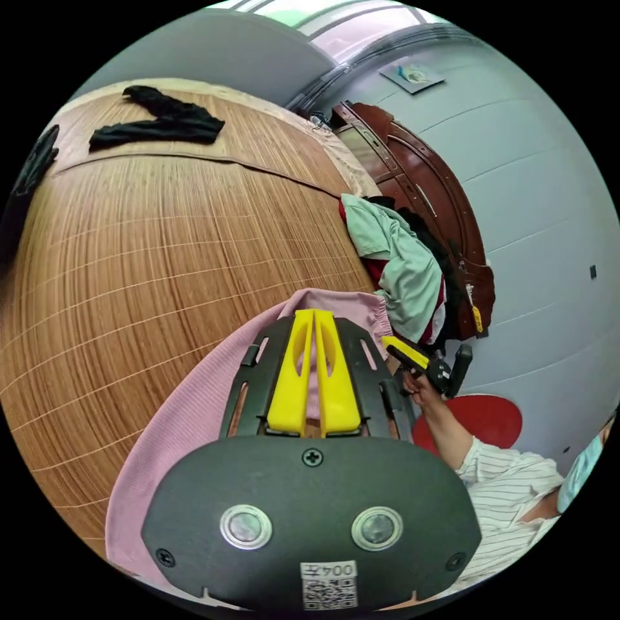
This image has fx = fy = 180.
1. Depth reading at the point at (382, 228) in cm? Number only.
63.0
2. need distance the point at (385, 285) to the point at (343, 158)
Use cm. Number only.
118.7
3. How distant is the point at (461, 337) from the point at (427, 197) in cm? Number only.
115.4
